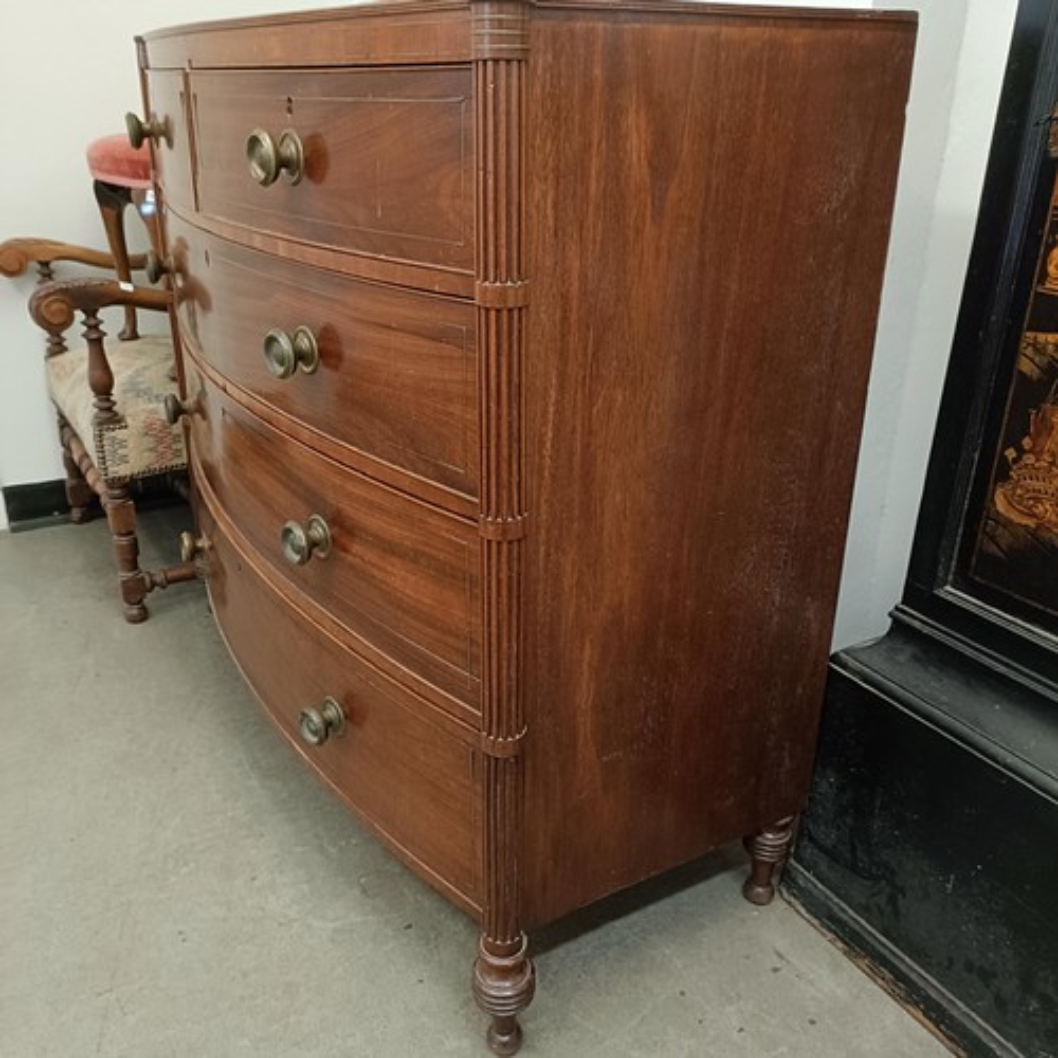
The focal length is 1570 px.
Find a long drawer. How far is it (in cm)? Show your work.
Location: (352, 726)
Endpoints: (199, 511), (479, 887)
Size in pixels = √((479 - 199)² + (887 - 511)²) = 469 px
Real size ≈ 64.7 cm
Distance = focal length × real size / size in pixels = 1570 × 64.7 / 469 = 216.6 cm
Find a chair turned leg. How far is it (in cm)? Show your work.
Location: (117, 240)
Endpoints: (108, 185), (134, 337)
Size in pixels = √((134 - 108)² + (337 - 185)²) = 154 px
Real size ≈ 30.7 cm
Distance = focal length × real size / size in pixels = 1570 × 30.7 / 154 = 313.0 cm
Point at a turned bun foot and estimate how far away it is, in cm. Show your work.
Location: (767, 860)
Endpoints: (752, 902), (779, 819)
Size in pixels = √((779 - 752)² + (902 - 819)²) = 87 px
Real size ≈ 12.9 cm
Distance = focal length × real size / size in pixels = 1570 × 12.9 / 87 = 232.8 cm
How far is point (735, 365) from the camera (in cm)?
195.5
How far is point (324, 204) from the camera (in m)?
1.936
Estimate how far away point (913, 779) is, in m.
2.167
